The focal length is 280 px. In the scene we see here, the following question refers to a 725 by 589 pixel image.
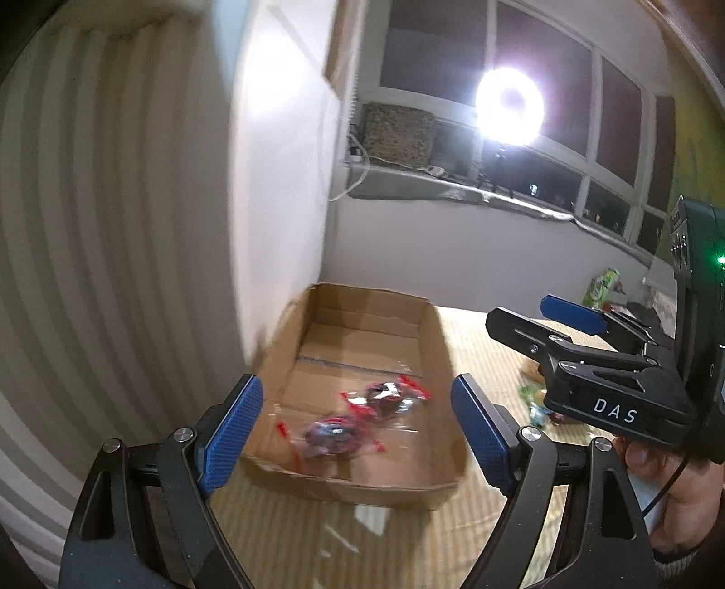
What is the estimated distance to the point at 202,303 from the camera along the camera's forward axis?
0.697 ft

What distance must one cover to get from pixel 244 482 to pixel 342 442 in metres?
0.09

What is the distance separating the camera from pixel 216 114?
0.14 metres

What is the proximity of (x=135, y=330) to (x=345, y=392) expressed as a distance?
0.24 metres

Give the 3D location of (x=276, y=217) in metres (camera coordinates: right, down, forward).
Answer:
(-0.102, -0.092, 0.312)

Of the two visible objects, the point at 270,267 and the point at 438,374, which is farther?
the point at 270,267

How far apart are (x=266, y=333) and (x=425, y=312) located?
0.671 feet

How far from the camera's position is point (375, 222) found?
0.83 metres

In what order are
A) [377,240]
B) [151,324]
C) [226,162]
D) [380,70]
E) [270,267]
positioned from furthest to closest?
[380,70] > [377,240] > [270,267] > [151,324] > [226,162]

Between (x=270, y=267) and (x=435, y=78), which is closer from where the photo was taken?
(x=270, y=267)

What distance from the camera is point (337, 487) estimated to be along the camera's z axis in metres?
0.14

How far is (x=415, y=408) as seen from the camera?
272 millimetres

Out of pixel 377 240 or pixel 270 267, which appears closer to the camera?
pixel 270 267

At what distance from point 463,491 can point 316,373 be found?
0.20 m

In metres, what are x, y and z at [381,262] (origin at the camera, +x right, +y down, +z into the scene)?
(0.061, -0.102, 0.888)

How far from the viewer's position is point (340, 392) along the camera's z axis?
0.920ft

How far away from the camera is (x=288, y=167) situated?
0.32 metres

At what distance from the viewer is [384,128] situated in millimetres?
1261

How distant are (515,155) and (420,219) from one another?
3.586 ft

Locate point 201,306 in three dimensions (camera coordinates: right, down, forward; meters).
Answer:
(-0.140, 0.010, 0.214)

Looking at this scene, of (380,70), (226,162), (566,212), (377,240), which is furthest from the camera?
(566,212)

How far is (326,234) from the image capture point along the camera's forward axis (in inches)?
33.32

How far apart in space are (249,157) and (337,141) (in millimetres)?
626
